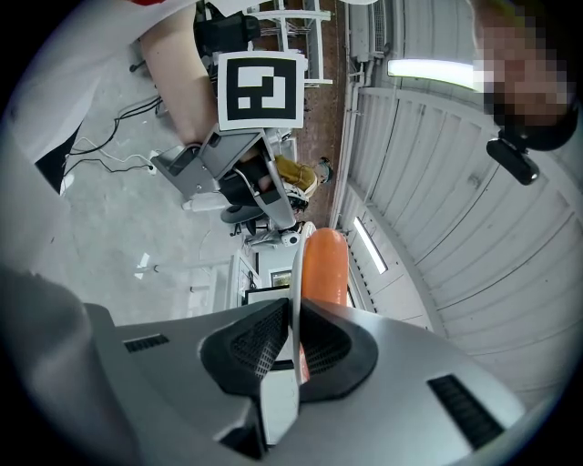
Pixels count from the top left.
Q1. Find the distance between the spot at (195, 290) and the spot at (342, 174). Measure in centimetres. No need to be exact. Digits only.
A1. 331

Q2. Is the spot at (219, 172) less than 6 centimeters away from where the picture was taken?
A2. no

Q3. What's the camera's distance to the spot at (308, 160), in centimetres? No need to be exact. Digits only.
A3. 283

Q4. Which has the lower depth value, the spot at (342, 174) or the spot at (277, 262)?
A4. spot at (342, 174)

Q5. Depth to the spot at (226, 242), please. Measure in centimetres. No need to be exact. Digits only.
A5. 237

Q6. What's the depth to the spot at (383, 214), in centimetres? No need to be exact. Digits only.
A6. 228

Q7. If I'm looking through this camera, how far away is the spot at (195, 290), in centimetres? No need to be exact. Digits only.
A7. 122

